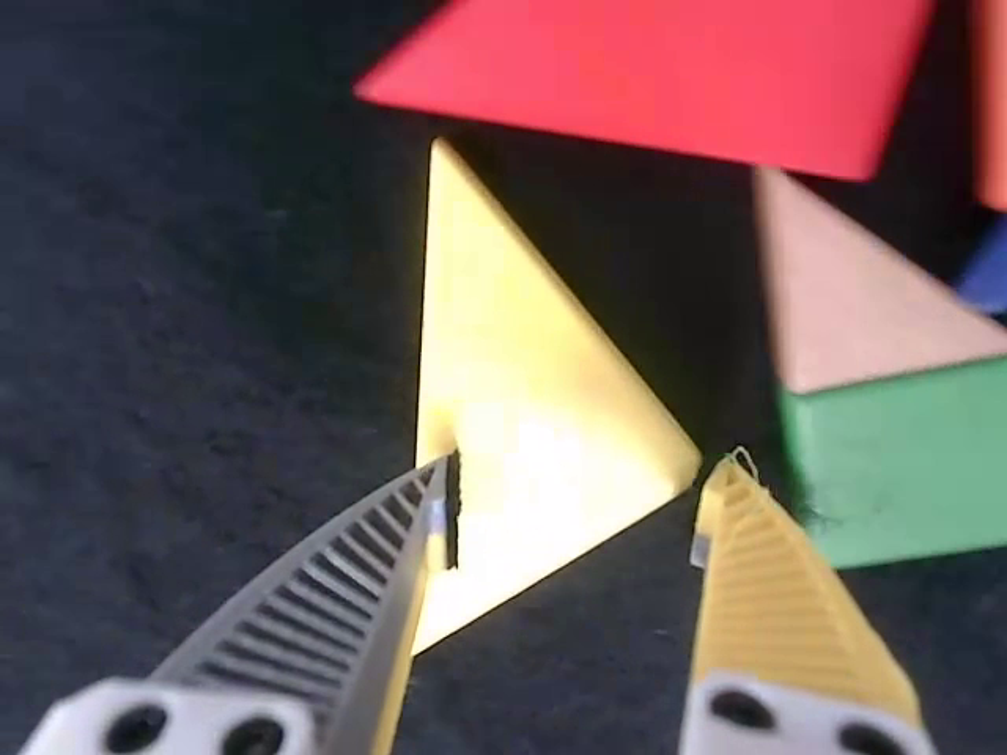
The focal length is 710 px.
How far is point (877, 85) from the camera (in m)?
0.09
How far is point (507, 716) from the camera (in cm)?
16.3
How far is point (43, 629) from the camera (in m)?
0.16
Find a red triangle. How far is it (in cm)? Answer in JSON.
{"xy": [767, 82], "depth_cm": 9.4}
